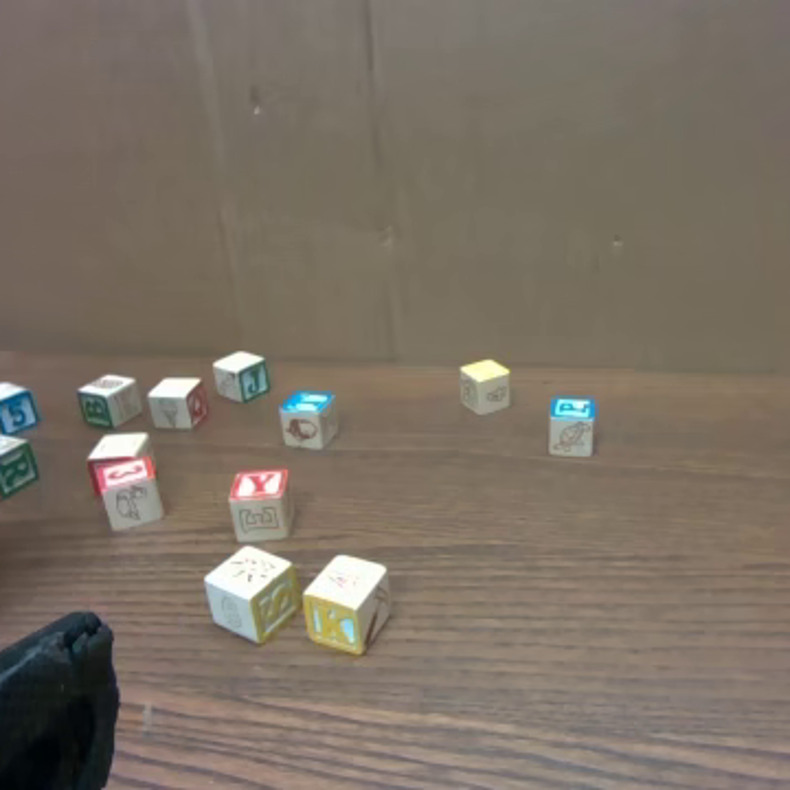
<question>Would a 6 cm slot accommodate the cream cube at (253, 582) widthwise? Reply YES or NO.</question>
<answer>YES</answer>
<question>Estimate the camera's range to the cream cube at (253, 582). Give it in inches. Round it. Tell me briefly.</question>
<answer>The z-distance from the camera to the cream cube at (253, 582) is 13 in.</answer>
